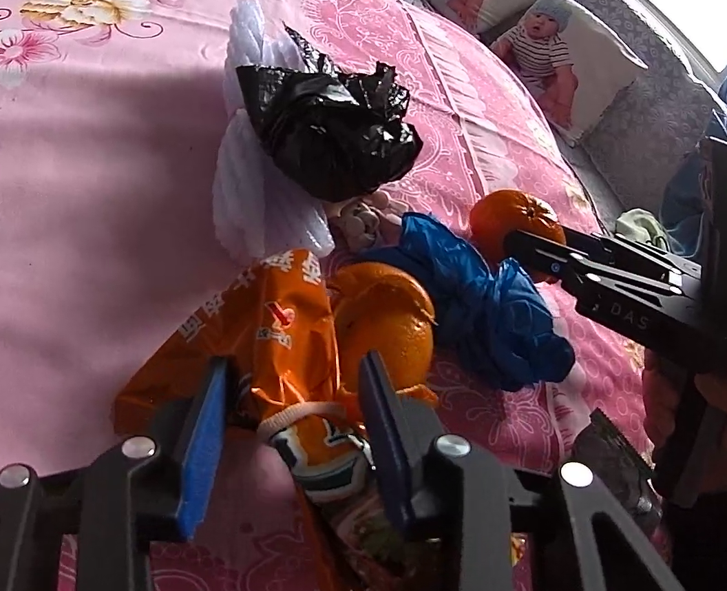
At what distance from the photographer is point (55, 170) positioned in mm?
141

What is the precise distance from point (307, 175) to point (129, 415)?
0.105m

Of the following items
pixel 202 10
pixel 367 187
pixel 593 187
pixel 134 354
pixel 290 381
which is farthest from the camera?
pixel 593 187

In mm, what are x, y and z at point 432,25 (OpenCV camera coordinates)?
(95, -320, 432)

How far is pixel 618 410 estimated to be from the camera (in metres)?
0.257

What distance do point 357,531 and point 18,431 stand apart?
10.7 cm

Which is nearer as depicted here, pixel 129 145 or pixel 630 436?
pixel 129 145

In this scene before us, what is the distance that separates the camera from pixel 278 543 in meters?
0.124

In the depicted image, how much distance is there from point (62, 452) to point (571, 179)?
0.462 metres

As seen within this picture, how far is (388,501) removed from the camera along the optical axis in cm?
7.8

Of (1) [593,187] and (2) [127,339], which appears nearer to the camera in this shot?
(2) [127,339]

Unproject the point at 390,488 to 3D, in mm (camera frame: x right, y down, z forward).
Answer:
(6, 38, 78)

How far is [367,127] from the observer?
143 mm

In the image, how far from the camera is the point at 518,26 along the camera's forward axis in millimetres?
1013

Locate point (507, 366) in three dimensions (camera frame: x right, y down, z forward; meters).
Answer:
(0.067, 0.033, 0.187)

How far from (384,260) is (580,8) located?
1271mm

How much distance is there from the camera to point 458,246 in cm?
19.5

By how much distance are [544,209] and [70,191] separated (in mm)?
259

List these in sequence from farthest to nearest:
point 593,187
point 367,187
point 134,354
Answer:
point 593,187, point 367,187, point 134,354

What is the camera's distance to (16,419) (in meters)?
0.097

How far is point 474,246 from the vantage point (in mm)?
262

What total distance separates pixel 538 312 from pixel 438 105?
22.3cm

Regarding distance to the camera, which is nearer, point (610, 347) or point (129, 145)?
point (129, 145)
